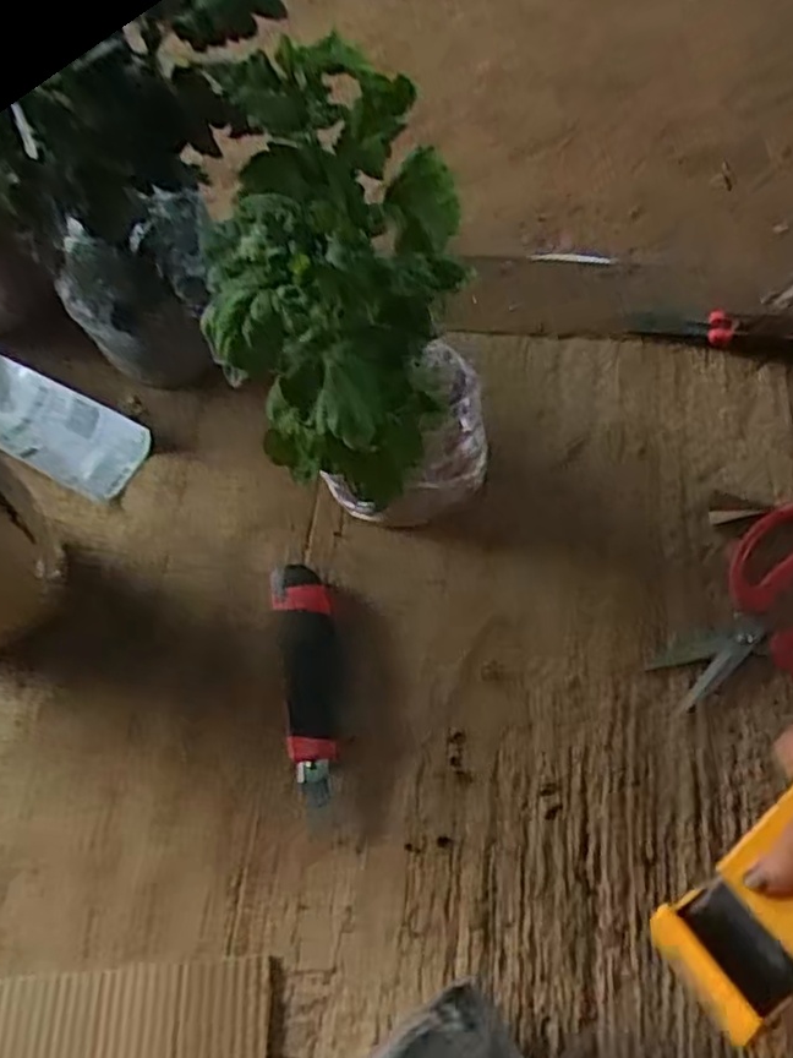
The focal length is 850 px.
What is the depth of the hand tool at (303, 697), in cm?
57.4
